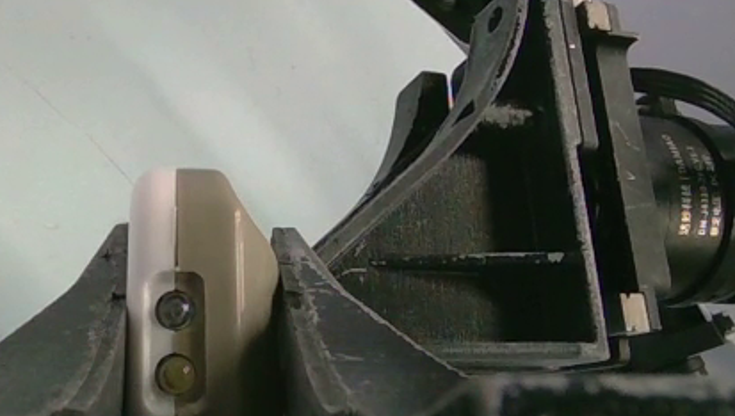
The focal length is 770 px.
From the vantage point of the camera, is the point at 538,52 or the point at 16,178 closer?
the point at 538,52

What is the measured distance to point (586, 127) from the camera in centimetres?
21.0

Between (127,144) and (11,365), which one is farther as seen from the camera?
(127,144)

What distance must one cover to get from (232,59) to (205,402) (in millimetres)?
518

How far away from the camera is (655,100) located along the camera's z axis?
0.834ft

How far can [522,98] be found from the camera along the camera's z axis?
21.5 centimetres

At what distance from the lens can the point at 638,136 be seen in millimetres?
217

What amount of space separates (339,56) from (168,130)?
0.693ft

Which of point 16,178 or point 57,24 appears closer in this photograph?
point 16,178

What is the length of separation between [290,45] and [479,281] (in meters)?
0.479

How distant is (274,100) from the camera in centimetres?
59.8

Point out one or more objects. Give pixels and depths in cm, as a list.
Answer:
- remote control (194, 397): 9.9 cm

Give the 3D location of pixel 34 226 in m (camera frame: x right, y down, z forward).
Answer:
(-0.192, 0.012, 0.420)

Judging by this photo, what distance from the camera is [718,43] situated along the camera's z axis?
0.749m

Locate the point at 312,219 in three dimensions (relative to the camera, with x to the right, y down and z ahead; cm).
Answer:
(-4.2, 0.8, 56.1)

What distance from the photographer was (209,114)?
54.8 cm

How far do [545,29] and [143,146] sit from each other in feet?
1.128

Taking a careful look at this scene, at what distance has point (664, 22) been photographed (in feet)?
2.491
